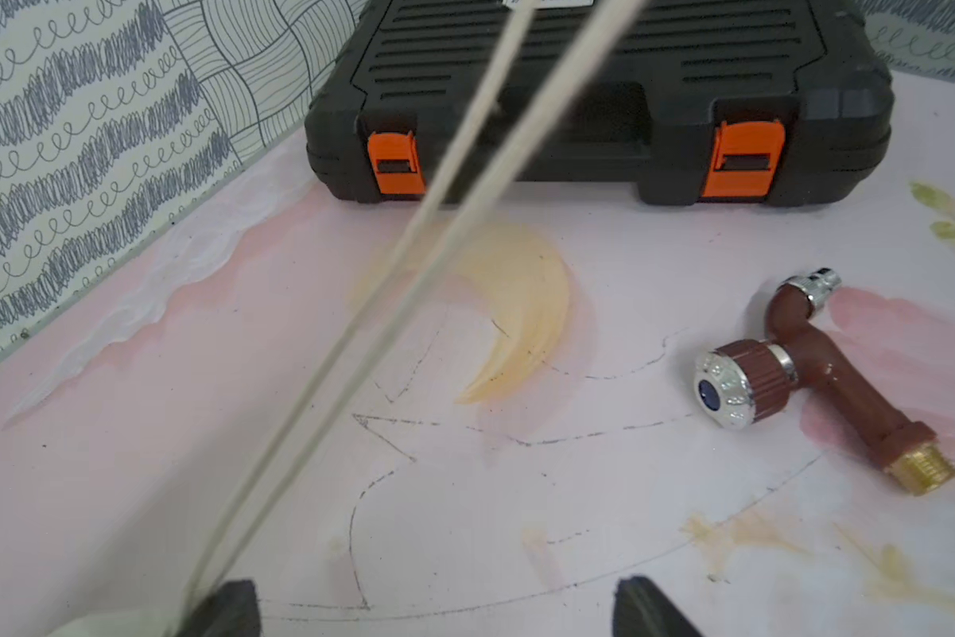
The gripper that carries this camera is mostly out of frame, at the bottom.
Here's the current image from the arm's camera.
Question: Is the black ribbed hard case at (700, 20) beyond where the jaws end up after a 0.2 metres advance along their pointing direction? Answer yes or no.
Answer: Yes.

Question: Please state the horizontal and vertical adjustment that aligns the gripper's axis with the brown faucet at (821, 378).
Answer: Right 0.191 metres, then down 0.062 metres.

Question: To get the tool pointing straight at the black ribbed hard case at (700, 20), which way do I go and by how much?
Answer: Right 0.179 metres, then up 0.085 metres.

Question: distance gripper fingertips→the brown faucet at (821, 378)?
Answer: 0.256 metres.

